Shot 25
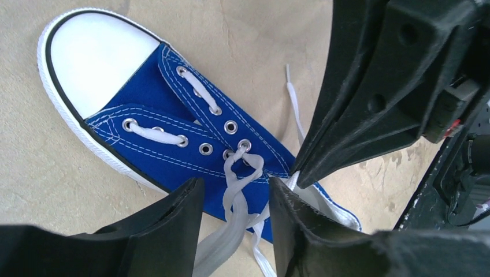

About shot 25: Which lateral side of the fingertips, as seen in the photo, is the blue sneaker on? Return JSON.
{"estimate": "left"}
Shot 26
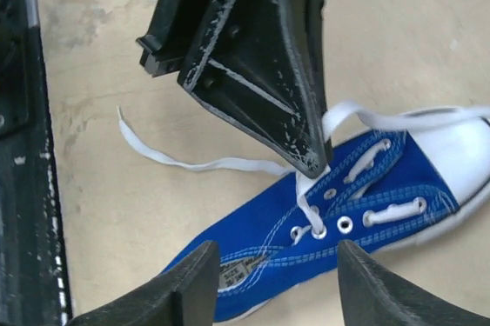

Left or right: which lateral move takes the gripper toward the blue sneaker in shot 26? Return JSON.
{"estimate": "right"}
